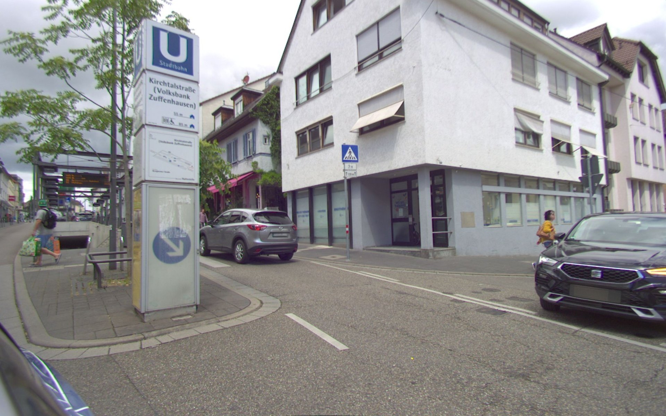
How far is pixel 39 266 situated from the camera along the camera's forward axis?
8.76 metres

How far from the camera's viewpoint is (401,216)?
45.6 ft

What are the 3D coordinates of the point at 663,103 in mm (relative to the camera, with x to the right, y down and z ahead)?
(26002, -7766, 26845)

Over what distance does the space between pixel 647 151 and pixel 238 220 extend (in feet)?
94.2

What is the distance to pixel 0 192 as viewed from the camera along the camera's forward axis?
63.7 meters

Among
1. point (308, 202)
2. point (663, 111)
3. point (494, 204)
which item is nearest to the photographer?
point (494, 204)

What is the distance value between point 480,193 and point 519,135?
400 cm

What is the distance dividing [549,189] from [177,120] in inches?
645

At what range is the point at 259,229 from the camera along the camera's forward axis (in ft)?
31.4

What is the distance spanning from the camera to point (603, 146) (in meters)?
19.4

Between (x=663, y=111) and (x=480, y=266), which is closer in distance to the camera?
(x=480, y=266)

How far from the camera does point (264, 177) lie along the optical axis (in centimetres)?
1959

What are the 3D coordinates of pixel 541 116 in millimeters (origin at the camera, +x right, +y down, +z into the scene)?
(9390, -3875, 15219)

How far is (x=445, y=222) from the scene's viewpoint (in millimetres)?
12147

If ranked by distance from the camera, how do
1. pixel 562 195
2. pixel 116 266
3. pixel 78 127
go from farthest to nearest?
1. pixel 562 195
2. pixel 116 266
3. pixel 78 127

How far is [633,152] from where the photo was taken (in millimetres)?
22070

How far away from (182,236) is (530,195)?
1560cm

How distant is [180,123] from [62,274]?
5.16 m

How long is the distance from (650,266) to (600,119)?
64.8 feet

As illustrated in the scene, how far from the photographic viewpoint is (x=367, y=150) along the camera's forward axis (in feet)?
41.9

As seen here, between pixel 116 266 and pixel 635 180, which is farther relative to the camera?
pixel 635 180

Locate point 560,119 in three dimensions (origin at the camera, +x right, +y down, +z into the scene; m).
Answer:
(11.04, -4.03, 16.45)

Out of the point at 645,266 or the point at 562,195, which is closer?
the point at 645,266
